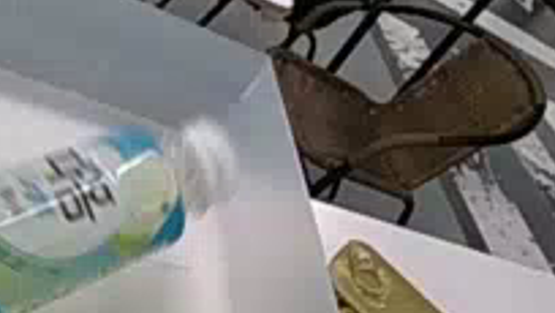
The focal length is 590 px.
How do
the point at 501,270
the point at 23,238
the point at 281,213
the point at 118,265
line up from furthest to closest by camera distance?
the point at 501,270 > the point at 281,213 > the point at 118,265 > the point at 23,238

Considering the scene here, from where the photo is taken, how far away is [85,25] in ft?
1.199

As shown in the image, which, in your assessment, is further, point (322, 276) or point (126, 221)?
point (322, 276)

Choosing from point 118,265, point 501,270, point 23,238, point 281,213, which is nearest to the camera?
point 23,238

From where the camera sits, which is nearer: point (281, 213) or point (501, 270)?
point (281, 213)

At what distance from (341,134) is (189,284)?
3.639 ft

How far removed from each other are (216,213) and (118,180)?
154mm

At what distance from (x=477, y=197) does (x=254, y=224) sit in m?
2.277

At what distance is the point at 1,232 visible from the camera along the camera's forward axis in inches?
8.45

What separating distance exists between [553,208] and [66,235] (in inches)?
115.27

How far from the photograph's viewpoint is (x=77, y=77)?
39.0cm

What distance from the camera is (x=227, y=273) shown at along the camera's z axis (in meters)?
0.362

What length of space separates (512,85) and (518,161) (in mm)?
1673

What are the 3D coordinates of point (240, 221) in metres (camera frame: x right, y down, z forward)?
(-0.023, 0.041, 0.367)

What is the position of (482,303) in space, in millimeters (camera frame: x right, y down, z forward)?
(178, 128, 512)

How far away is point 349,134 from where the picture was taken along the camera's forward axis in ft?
4.772

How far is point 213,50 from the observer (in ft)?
1.289

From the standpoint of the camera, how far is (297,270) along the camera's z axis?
298mm

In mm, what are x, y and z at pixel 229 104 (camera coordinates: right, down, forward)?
(-35, -37, 425)

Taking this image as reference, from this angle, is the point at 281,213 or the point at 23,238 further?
the point at 281,213

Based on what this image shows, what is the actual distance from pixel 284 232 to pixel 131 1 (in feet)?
0.564

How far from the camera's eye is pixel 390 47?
11.274 feet

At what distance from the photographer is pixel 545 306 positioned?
0.575 metres
